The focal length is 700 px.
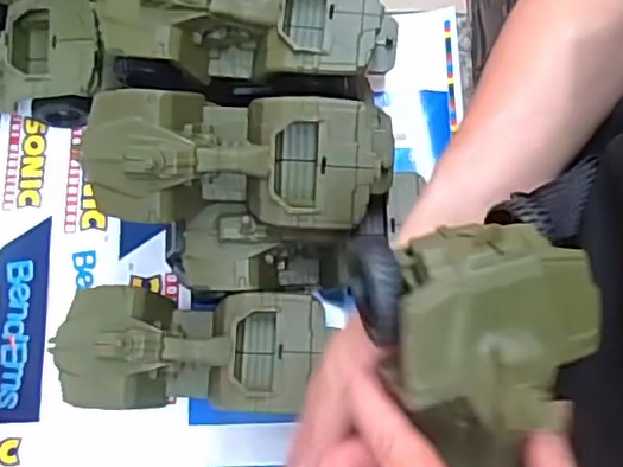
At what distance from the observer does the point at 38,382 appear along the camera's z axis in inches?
20.28

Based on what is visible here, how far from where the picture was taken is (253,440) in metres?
0.50

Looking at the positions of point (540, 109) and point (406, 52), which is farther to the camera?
point (406, 52)

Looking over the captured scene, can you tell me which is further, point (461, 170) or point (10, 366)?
point (10, 366)

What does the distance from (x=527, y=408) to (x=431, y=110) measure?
0.34 m

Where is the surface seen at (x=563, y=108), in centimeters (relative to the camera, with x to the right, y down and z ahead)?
(11.8, -5.9, 32.4)

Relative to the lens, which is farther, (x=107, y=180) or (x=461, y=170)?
(x=107, y=180)

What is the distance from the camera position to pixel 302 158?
17.35 inches

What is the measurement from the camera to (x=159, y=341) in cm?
44.7

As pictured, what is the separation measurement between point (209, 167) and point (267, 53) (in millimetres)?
82

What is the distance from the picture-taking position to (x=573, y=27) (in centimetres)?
32.0

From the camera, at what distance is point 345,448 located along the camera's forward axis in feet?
0.89

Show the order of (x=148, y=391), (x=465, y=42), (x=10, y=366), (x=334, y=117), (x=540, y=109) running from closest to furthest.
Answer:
(x=540, y=109), (x=334, y=117), (x=148, y=391), (x=10, y=366), (x=465, y=42)

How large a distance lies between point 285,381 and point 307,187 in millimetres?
124

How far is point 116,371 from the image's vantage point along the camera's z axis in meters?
0.45

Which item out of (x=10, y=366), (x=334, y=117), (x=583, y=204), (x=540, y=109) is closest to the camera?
(x=583, y=204)

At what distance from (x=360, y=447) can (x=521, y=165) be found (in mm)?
149

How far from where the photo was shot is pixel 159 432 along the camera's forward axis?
0.51 m

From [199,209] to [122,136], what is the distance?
0.08 meters

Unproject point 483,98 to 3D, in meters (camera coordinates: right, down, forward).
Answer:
(0.082, -0.064, 0.331)

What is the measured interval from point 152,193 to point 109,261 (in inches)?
5.18

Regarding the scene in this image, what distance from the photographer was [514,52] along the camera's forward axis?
0.33m

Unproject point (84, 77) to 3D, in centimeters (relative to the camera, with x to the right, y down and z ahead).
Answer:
(-16.1, -11.1, 50.1)
